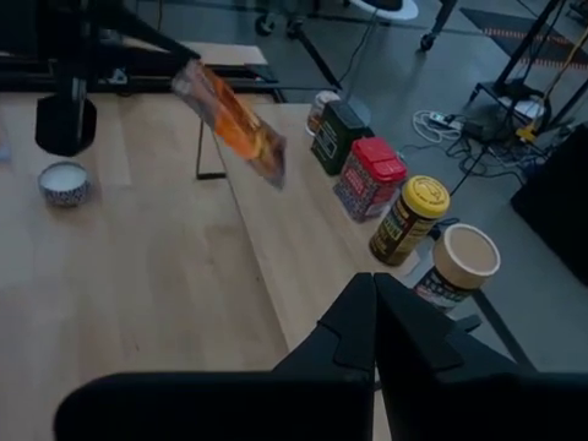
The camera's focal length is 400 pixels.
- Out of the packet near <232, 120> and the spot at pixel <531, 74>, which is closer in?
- The packet near <232, 120> is closer.
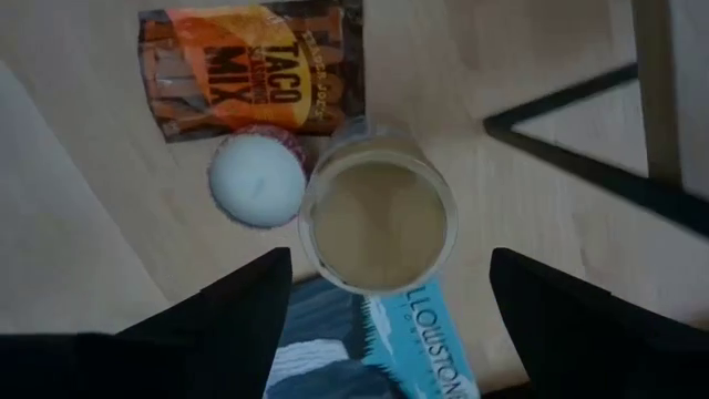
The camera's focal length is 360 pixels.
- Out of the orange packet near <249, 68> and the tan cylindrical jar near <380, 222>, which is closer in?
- The tan cylindrical jar is closer.
